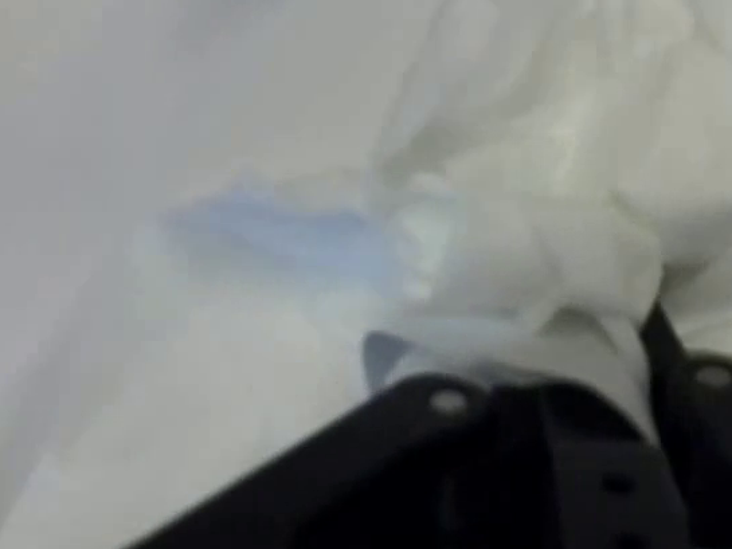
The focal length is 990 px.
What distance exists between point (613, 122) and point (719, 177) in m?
0.017

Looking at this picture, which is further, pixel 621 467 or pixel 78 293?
pixel 78 293

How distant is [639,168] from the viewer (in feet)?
0.462

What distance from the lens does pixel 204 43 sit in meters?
0.165

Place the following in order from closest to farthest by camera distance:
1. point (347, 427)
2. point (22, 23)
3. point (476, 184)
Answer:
point (347, 427), point (476, 184), point (22, 23)

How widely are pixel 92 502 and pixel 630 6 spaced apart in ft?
0.409

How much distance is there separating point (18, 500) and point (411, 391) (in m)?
0.091

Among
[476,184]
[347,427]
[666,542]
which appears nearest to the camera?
[666,542]

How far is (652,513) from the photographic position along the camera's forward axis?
0.308 feet

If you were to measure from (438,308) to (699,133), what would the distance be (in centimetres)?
4.6

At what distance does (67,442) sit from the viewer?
0.177 metres

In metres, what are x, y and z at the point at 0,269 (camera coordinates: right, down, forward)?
(-0.062, -0.001, 0.171)

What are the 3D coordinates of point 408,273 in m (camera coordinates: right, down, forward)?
(0.006, 0.000, 0.145)

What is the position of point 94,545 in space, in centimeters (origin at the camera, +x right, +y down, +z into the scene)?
(-4.8, 4.8, 18.0)

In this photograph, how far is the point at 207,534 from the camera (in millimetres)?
98

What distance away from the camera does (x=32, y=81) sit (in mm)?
166

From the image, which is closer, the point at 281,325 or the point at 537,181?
the point at 537,181

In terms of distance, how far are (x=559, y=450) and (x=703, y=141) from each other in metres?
0.060

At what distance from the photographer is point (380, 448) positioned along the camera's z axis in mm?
111

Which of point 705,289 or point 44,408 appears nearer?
point 705,289

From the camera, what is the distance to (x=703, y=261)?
143 millimetres

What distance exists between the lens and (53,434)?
17.7cm
